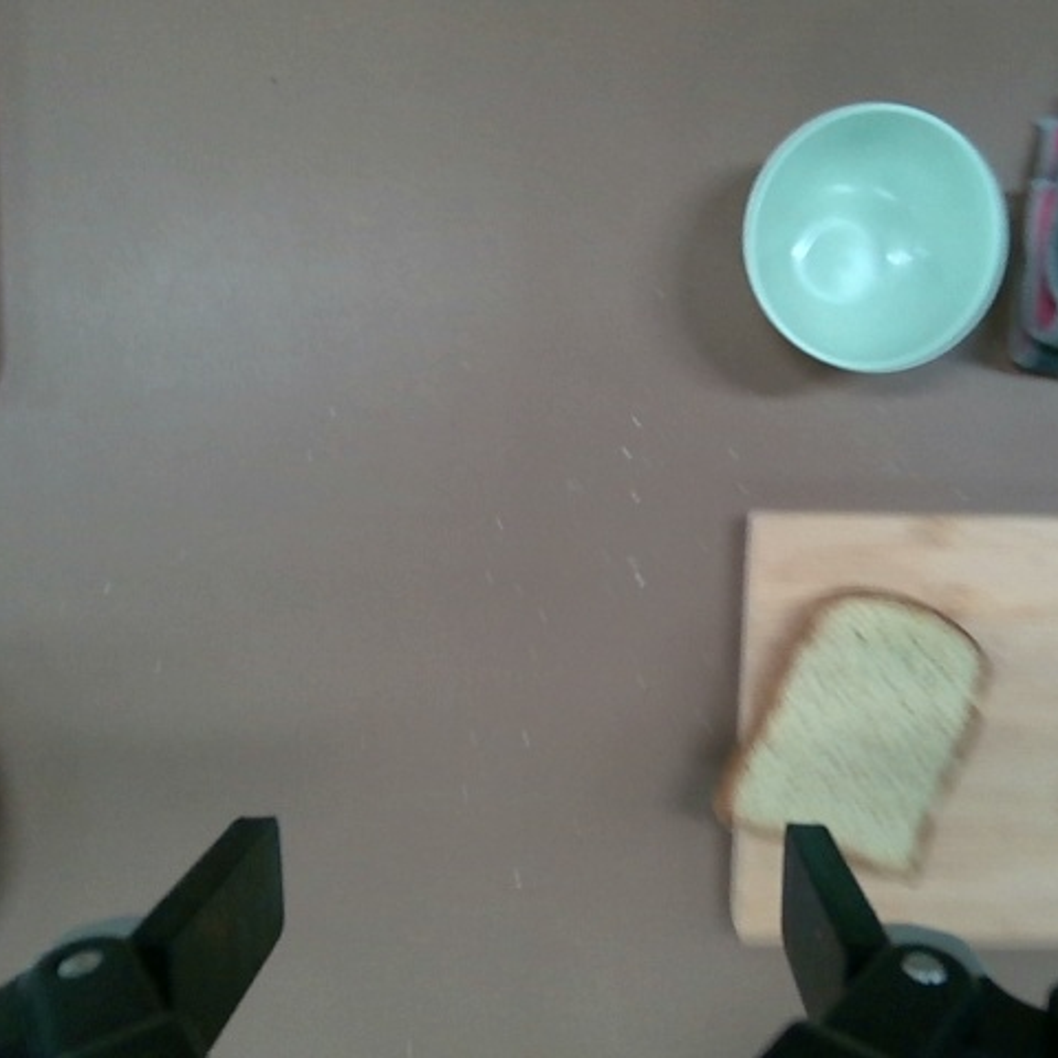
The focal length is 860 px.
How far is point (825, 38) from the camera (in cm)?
44.0
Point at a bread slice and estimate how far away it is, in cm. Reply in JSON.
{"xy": [851, 748], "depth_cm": 44.6}
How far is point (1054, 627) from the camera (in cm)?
45.8
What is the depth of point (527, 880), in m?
0.485
